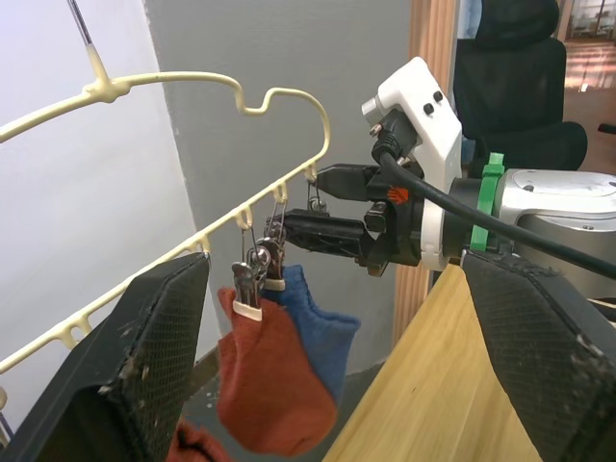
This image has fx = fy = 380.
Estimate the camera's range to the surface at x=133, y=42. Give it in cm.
About 81.3 cm.
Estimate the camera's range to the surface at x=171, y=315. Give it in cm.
About 7.7 cm.
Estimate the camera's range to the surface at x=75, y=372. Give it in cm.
About 5.9 cm.
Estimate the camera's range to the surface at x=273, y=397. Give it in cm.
About 24.6 cm.
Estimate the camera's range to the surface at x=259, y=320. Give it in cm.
About 21.5 cm.
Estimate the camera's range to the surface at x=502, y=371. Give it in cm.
About 8.4 cm.
